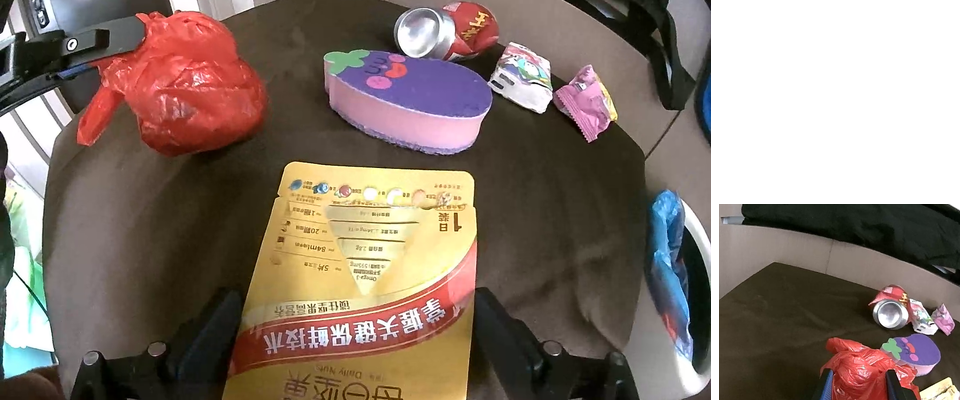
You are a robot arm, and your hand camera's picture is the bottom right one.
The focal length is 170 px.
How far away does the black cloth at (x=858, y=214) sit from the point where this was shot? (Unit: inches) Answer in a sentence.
The black cloth at (x=858, y=214) sits about 14.4 inches away.
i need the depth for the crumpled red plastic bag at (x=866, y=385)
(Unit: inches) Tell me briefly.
Roughly 4.0 inches from the viewpoint.
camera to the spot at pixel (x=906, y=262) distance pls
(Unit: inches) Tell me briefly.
16.3 inches from the camera.
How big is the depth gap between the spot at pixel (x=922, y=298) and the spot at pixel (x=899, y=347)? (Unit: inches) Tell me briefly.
Around 8.1 inches deeper.
